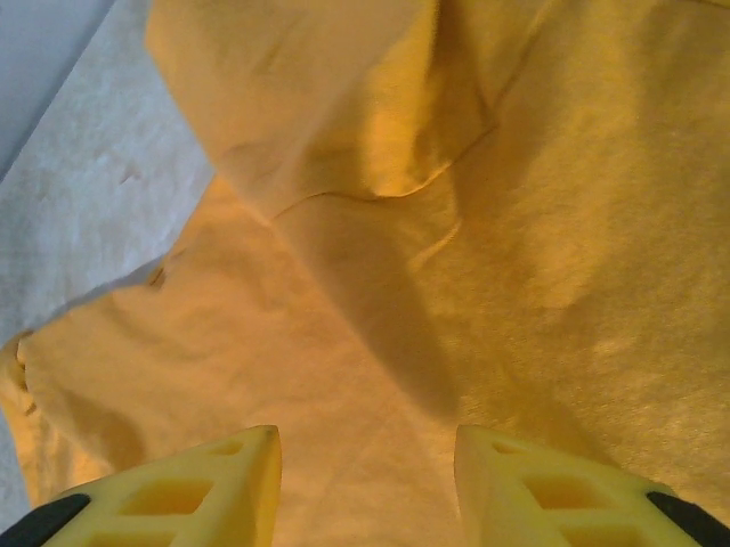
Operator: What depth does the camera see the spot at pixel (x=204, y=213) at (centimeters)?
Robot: The spot at pixel (x=204, y=213) sits about 22.7 cm away.
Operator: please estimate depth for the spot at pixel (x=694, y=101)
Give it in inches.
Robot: Maybe 4.1 in.
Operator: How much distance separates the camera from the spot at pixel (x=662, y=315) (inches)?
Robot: Close to 4.2 in.
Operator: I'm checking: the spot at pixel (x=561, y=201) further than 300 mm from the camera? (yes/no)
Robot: No.
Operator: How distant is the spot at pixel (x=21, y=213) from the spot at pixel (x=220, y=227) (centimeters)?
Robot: ~32.3 cm
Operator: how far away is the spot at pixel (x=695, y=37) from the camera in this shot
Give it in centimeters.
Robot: The spot at pixel (x=695, y=37) sits about 10.3 cm away.
